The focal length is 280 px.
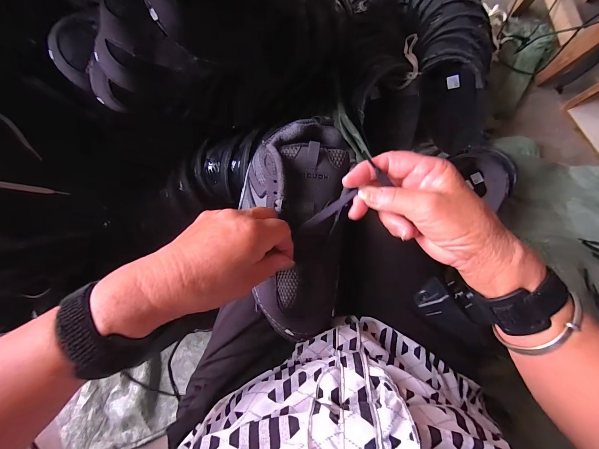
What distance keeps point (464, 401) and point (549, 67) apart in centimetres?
90.0

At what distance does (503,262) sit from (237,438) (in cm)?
21.9

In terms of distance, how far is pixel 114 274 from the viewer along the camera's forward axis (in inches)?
7.73

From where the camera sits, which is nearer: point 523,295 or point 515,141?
point 523,295

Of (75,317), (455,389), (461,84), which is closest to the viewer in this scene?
(75,317)

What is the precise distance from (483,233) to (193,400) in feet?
1.097

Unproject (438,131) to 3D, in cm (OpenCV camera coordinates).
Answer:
(36.0, -23.9, 71.9)

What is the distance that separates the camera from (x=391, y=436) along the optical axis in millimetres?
159

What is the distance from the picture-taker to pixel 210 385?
0.312 metres

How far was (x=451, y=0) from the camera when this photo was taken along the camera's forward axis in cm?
62.7

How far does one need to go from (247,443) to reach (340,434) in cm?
5.9

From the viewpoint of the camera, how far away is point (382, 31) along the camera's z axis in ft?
2.046

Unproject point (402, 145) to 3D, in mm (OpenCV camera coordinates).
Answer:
(263, -203, 710)

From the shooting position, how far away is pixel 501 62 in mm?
793

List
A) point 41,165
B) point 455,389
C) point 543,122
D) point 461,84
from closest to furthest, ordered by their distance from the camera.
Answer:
1. point 455,389
2. point 41,165
3. point 461,84
4. point 543,122

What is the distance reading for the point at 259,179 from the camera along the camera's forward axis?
28.4cm

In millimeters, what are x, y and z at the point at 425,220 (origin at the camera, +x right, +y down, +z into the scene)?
(97, -3, 214)

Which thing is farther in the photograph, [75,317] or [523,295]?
[523,295]

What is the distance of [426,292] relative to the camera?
258mm

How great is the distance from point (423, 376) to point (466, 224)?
176 mm

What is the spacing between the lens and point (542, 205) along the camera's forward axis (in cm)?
73.7

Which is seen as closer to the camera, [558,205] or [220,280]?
[220,280]

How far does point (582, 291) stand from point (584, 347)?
0.481m
